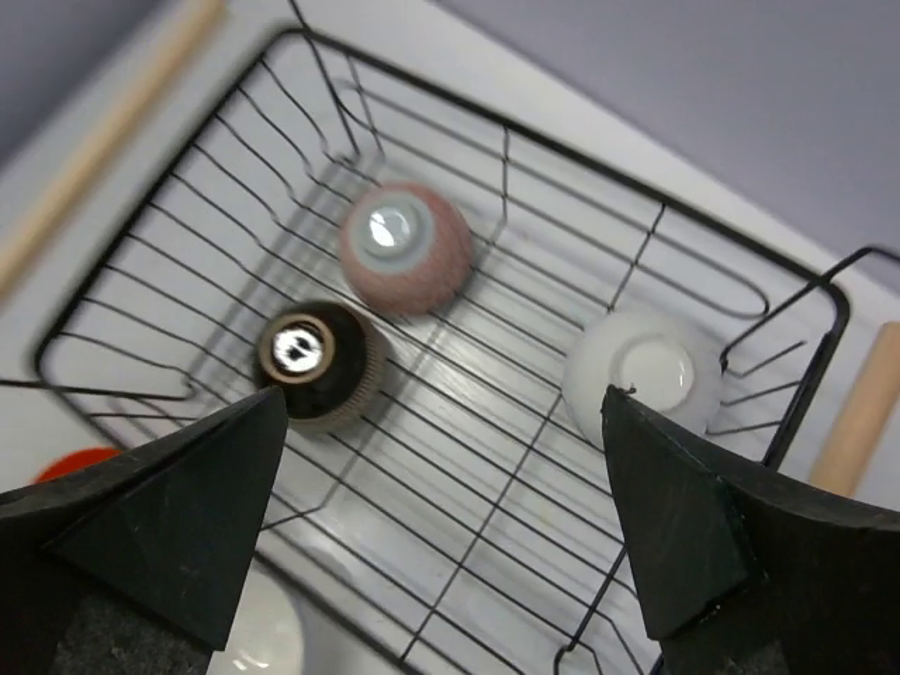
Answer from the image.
The white bowl at (654, 355) is the target; the vertical direction the pink speckled bowl at (404, 235) needs to travel in the image is down.
The pink speckled bowl at (404, 235), as compared with the white bowl at (654, 355), is found further to the left in the image.
